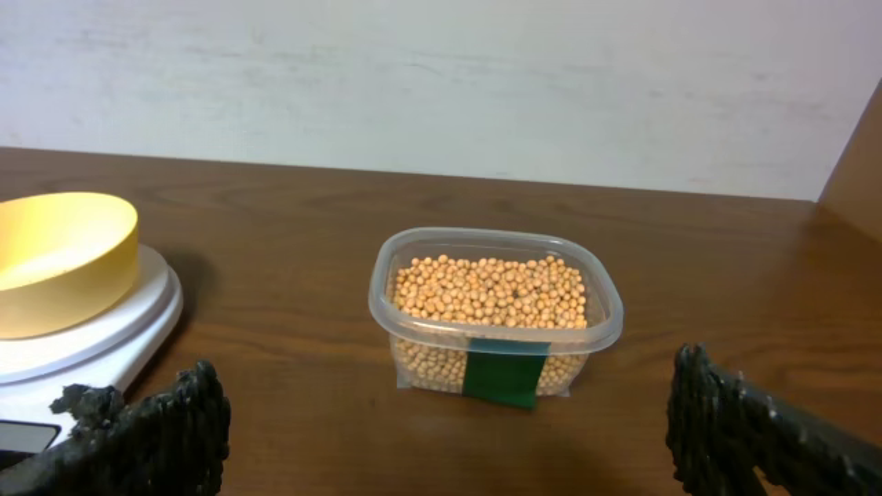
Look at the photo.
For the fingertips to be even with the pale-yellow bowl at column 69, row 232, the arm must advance 9 inches.
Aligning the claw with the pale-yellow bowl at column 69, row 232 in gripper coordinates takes 11 inches left and 2 inches down.
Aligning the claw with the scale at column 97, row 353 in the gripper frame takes 8 inches left and 4 inches down.
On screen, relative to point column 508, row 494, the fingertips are higher.
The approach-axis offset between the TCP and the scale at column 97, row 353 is 6 inches.
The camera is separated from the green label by 11 inches.
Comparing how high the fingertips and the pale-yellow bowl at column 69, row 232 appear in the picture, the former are lower.
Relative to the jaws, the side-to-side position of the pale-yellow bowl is 11 inches left.
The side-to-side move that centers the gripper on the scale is 8 inches left.
